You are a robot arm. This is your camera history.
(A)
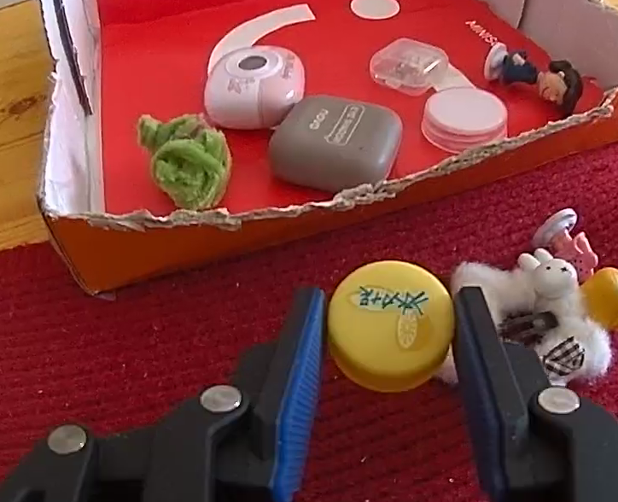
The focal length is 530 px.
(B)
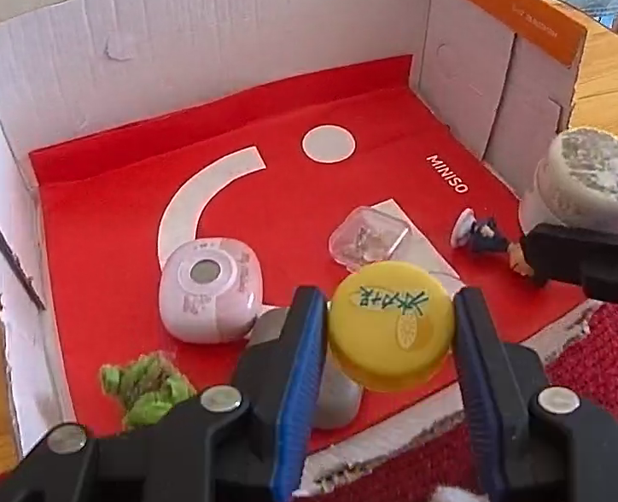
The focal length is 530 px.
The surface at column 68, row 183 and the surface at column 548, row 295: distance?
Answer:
10.9 inches
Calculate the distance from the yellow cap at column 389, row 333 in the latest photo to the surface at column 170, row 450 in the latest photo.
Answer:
2.3 inches
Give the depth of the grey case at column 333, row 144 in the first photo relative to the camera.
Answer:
7.8 inches
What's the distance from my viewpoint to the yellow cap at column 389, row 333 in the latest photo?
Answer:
4.6 inches
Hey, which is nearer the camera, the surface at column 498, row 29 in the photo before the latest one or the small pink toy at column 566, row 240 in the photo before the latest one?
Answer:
The small pink toy at column 566, row 240 in the photo before the latest one
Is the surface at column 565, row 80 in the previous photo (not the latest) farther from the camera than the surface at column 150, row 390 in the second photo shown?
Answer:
Yep
